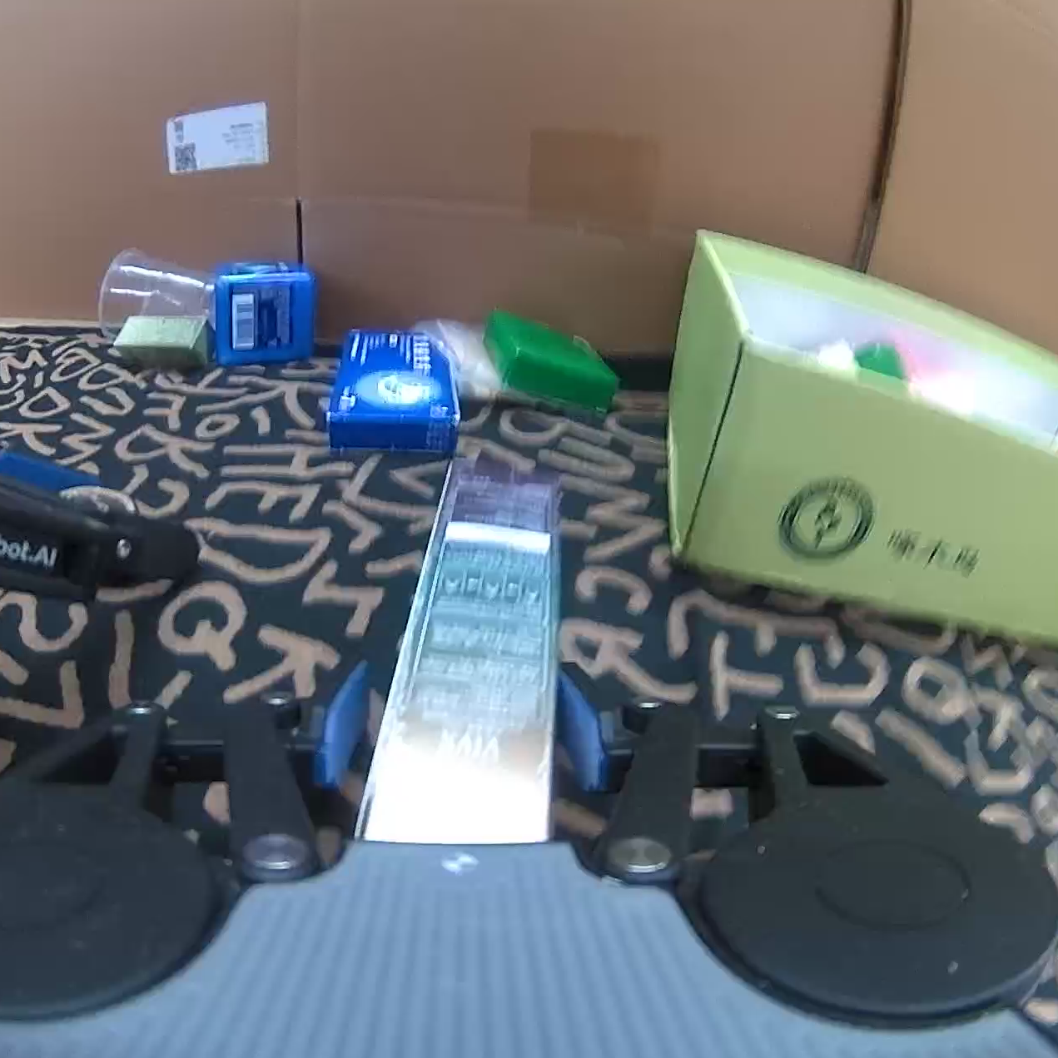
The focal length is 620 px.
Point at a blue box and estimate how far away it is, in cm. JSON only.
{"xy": [393, 398], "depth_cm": 27.3}
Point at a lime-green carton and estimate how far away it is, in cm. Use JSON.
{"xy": [956, 489], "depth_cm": 16.2}
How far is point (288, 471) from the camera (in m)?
0.254
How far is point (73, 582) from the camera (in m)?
0.122
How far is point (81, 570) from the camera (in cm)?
12.4
